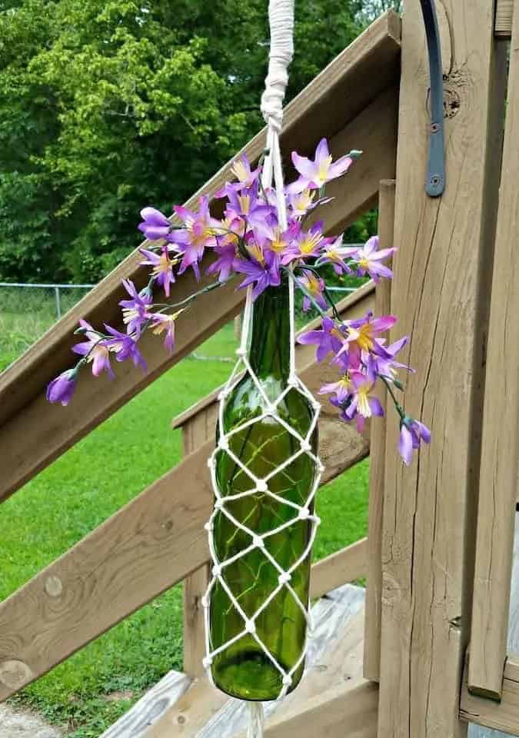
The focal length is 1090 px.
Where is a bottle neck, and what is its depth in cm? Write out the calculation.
Pixel: (271, 334)
Opposite edges: (269, 376), (284, 276)
Size in the image = √((284 − 269)² + (376 − 276)²) = 101 px
Actual size ≈ 7.5 cm
Distance = focal length × actual size / size in the image = 1090 × 7.5 / 101 = 80.9 cm
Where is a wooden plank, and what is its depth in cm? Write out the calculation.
Pixel: (379, 467)
Opposite edges: (371, 679), (387, 183)
Size in the image = √((387 − 371)² + (679 − 183)²) = 496 px
Actual size ≈ 44.3 cm
Distance = focal length × actual size / size in the image = 1090 × 44.3 / 496 = 97.4 cm
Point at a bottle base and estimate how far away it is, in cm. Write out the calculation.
Pixel: (251, 676)
Opposite edges: (212, 672), (298, 683)
Size in the image = √((298 − 212)² + (683 − 672)²) = 87 px
Actual size ≈ 6.6 cm
Distance = focal length × actual size / size in the image = 1090 × 6.6 / 87 = 82.7 cm
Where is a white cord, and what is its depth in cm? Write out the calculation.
Pixel: (271, 409)
Opposite edges: (255, 737), (282, 0)
Size in the image = √((282 − 255)² + (737 − 0)²) = 737 px
Actual size ≈ 53.9 cm
Distance = focal length × actual size / size in the image = 1090 × 53.9 / 737 = 79.7 cm
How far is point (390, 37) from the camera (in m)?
0.882
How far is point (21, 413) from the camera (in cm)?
109.2
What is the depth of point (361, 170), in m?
0.971
